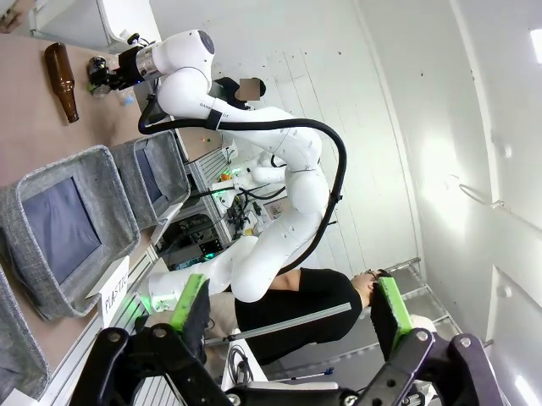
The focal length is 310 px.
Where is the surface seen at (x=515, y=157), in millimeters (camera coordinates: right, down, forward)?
(1579, -322, 1522)

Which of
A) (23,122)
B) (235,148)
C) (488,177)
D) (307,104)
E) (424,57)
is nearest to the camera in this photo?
(23,122)

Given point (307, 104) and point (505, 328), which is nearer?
point (505, 328)

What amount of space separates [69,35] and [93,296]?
2652 millimetres

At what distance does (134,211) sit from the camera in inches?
27.68

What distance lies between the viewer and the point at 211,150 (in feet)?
8.10

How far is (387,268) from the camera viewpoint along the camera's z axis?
13.846 feet

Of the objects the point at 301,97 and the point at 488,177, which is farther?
the point at 301,97

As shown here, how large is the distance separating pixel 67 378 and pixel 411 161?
3830 millimetres

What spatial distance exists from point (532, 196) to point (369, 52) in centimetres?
265.9

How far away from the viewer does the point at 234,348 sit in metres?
1.19

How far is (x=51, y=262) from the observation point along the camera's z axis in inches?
16.72

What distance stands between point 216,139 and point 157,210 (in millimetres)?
1989

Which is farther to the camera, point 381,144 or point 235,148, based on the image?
point 381,144

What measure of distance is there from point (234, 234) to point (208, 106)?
164.2cm

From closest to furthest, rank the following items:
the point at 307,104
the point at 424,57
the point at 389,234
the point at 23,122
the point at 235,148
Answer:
the point at 23,122 → the point at 424,57 → the point at 235,148 → the point at 307,104 → the point at 389,234

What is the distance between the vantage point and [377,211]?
3952mm

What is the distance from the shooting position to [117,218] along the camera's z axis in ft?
1.96

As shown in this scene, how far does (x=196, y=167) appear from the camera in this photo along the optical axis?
1.97 metres

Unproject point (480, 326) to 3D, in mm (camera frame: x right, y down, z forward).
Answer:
(2167, 1237, 2486)

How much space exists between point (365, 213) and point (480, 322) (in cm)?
205.0

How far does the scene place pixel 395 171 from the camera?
3775 millimetres

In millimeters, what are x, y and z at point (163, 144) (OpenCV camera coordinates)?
(-342, -200, 920)
